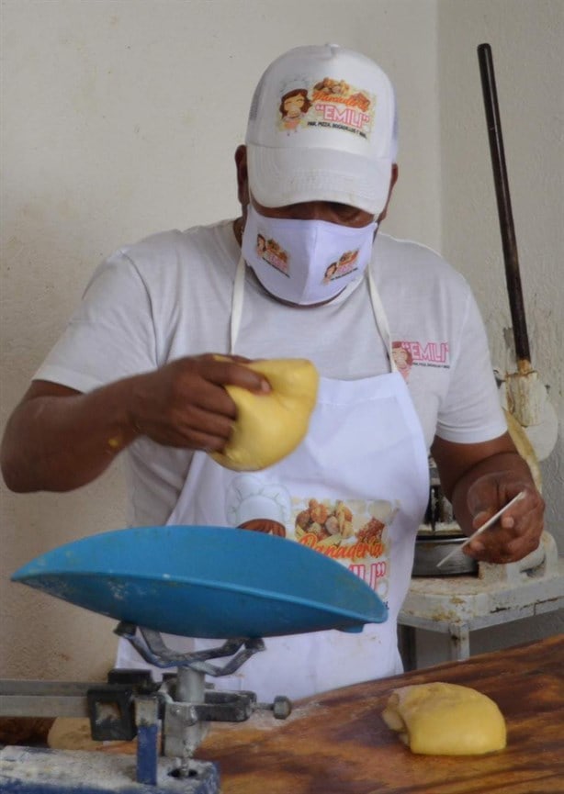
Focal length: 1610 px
depth from camera for the t-shirt sleeve at (471,387)
A: 3.4 m B: 5.2 m C: 7.8 m D: 2.3 m
D
depth from camera for the metal tray at (205,584)
A: 2.7 m B: 4.8 m C: 1.5 m
C
depth from camera for the white baseball cap at (322,130)
A: 5.0 m B: 2.0 m C: 1.3 m D: 3.2 m
B
depth from camera for the white face mask at (305,256)
A: 2.1 m B: 1.0 m
A
depth from camera for the surface at (174,72)
A: 4.2 m B: 2.8 m
B
